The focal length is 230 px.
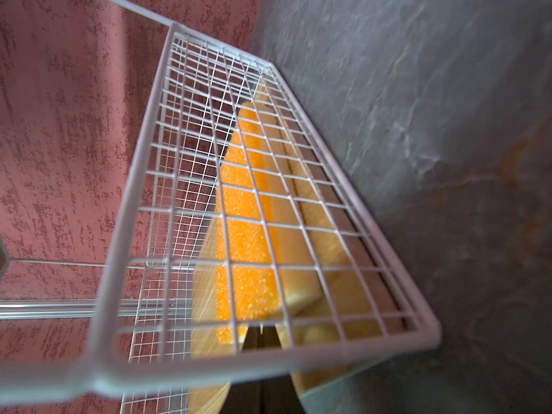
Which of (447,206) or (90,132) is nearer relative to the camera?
(447,206)

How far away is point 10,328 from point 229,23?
85.7cm

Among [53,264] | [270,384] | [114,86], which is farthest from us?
[53,264]

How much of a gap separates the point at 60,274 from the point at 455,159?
2.305 ft

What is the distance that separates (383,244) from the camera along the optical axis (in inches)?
3.13

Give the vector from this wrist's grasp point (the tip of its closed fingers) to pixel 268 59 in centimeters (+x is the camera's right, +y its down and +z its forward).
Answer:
(0.2, -16.6, 10.1)

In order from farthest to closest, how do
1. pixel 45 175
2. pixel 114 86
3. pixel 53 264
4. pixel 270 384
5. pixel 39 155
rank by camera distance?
pixel 53 264, pixel 45 175, pixel 39 155, pixel 114 86, pixel 270 384

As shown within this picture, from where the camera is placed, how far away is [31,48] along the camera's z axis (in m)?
0.240

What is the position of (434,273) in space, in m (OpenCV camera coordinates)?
(0.042, 0.017, 0.067)

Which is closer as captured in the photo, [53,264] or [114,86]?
[114,86]

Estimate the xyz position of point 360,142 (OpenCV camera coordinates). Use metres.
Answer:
(0.033, -0.024, 0.095)

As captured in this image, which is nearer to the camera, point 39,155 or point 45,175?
point 39,155

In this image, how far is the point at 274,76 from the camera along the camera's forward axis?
170 millimetres

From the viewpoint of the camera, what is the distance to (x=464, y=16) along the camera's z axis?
0.067 metres

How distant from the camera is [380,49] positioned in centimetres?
9.1

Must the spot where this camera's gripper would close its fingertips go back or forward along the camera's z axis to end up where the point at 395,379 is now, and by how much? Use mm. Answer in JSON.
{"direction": "back", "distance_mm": 22}

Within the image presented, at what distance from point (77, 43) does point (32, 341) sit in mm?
725

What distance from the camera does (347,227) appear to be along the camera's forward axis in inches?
3.55

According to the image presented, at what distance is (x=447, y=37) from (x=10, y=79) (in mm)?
424

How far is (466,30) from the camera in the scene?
0.066 m

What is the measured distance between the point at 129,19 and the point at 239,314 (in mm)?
328

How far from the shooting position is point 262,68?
179 mm

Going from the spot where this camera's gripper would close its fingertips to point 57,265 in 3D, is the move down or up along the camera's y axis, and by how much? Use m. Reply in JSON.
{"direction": "down", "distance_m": 0.072}

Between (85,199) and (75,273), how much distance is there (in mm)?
230

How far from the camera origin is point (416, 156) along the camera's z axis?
0.244ft

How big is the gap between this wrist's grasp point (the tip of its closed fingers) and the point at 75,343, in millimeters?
810

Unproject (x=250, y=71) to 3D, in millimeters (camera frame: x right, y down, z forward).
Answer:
(-21, -102, 183)
